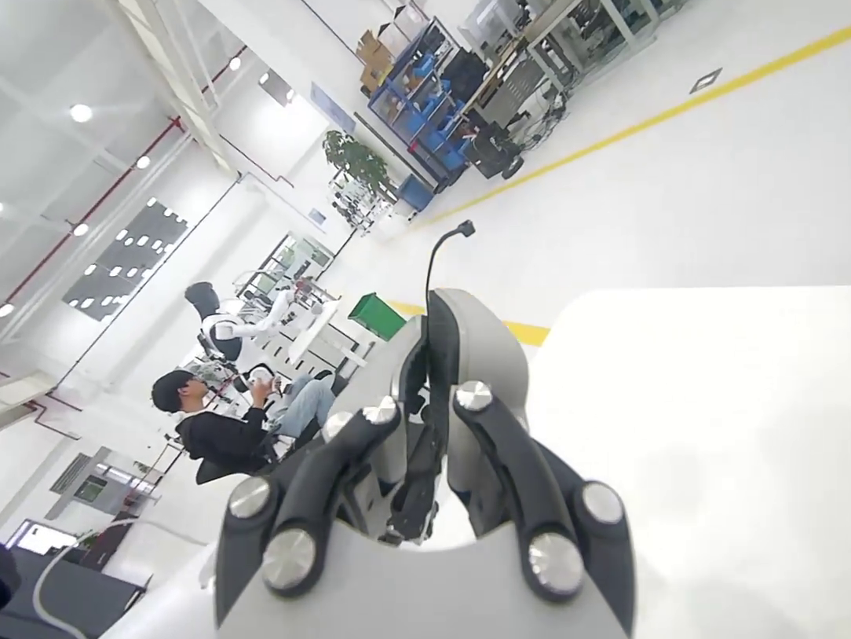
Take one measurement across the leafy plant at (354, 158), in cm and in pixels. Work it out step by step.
Actual size ≈ 119.6 cm
Edge pixels: (324, 139), (389, 181)
Apparent size = √((389 - 324)² + (181 - 139)²) = 77 px
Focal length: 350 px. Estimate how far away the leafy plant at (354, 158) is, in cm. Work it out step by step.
Depth = focal length × actual size / apparent size = 350 × 119.6 / 77 = 543.6 cm
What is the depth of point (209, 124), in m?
5.63
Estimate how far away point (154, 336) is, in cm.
560.7
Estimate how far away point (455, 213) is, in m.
3.92
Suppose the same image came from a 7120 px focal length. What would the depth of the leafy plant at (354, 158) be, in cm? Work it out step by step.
Depth = focal length × actual size / apparent size = 7120 × 119.6 / 77 = 11059.1 cm
